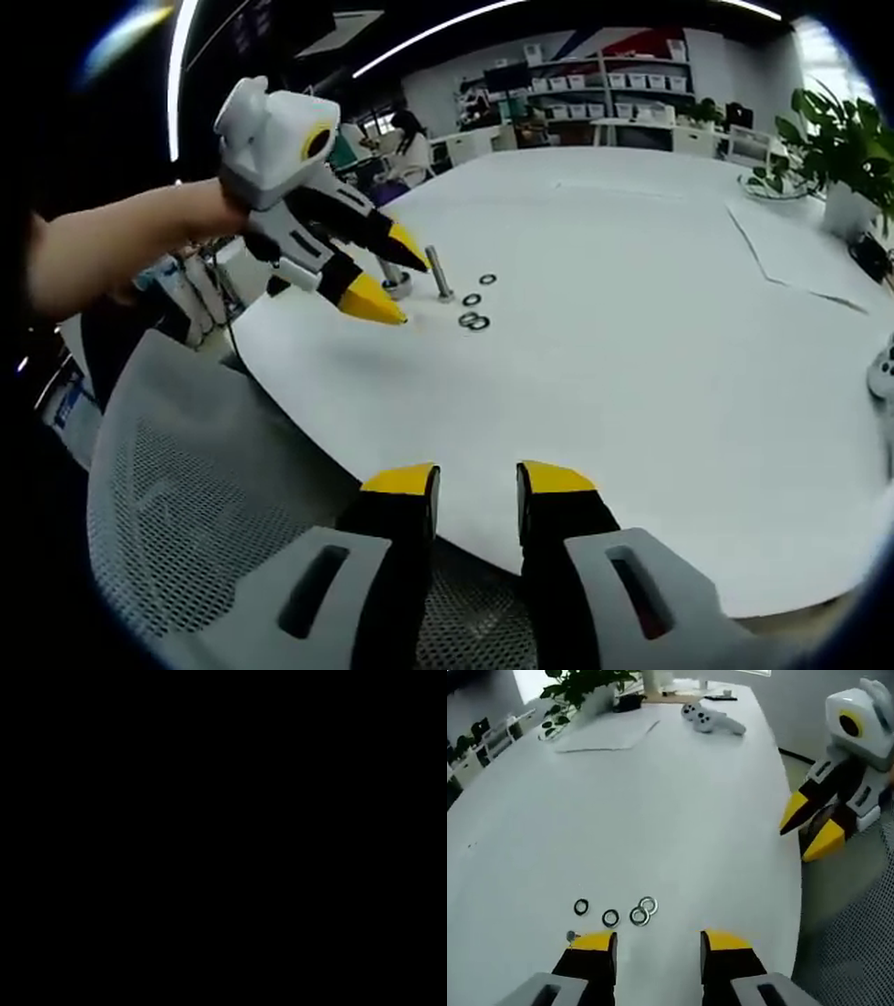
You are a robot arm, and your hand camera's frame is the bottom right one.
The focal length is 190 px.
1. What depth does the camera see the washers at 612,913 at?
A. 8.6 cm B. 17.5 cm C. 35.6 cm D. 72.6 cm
B
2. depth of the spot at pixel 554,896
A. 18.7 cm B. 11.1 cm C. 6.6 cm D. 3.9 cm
A
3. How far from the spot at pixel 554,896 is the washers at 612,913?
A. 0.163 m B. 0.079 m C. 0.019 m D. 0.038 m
B
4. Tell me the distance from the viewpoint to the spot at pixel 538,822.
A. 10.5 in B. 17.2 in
A
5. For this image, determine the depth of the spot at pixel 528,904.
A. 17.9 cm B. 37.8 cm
A
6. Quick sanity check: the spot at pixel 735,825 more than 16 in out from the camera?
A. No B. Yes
A
